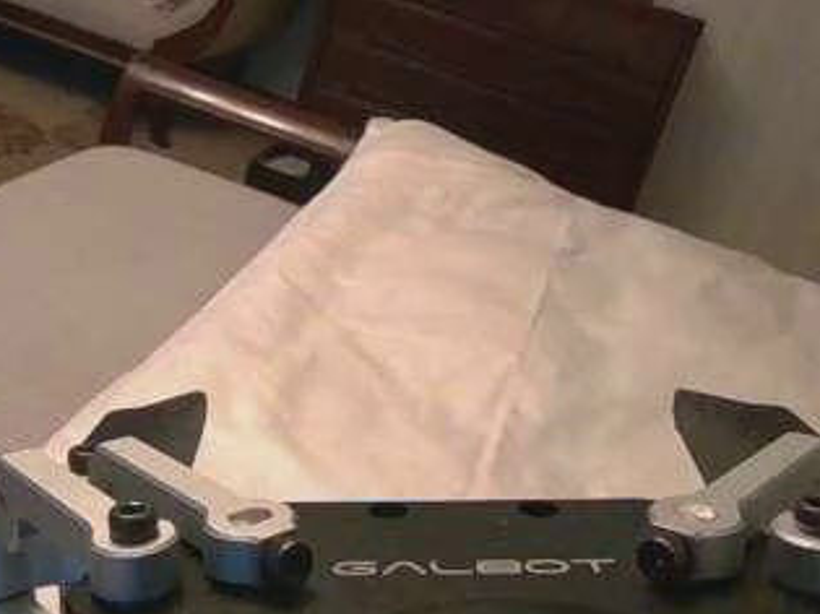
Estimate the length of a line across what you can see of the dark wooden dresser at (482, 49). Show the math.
Real size ≈ 110.6 cm
Edges: (330, 0), (667, 110)
Size in the image = √((667 − 330)² + (110 − 0)²) = 354 px
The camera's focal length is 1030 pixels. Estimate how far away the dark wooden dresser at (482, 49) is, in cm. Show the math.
Depth = focal length × real size ÷ size in the image = 1030 × 110.6 ÷ 354 = 321.8 cm
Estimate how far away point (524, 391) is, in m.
0.988
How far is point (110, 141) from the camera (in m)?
1.865
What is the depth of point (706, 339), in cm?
127.6
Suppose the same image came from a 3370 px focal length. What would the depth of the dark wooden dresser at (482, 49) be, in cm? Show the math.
Depth = focal length × real size ÷ size in the image = 3370 × 110.6 ÷ 354 = 1052.9 cm
